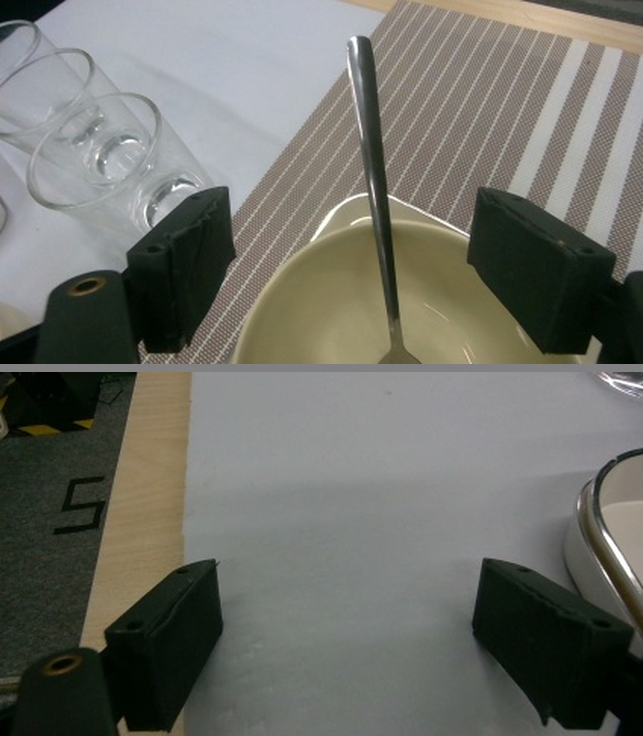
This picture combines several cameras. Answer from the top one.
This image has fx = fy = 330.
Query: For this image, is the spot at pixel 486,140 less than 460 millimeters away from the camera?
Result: yes
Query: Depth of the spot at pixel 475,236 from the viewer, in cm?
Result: roughly 9.4 centimeters
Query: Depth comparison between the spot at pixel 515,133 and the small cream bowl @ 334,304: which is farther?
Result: the spot at pixel 515,133
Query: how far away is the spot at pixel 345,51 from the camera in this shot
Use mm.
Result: roughly 294 millimeters
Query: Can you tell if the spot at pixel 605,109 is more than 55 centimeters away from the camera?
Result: no
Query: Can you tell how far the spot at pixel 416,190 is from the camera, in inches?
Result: roughly 8.6 inches
